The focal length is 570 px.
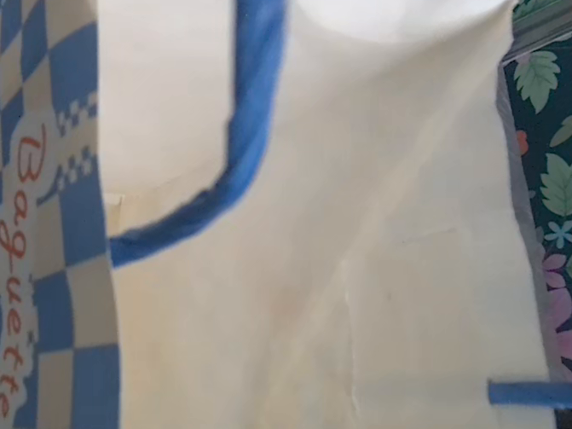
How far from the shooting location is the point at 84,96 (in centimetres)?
8.1

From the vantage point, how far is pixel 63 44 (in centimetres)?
8.6

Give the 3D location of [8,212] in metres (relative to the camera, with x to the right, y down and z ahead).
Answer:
(-0.046, 0.000, 0.091)

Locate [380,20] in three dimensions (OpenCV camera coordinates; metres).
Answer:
(0.023, -0.051, 0.186)

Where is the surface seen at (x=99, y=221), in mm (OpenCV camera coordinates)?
(-24, 1, 75)

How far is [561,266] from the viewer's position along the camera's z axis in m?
0.91

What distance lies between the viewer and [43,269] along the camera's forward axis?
81 millimetres

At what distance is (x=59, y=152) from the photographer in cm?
8.2

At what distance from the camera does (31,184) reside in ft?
0.28

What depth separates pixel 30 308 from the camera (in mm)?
82

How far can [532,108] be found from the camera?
0.96 metres

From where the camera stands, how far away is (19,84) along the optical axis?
93mm
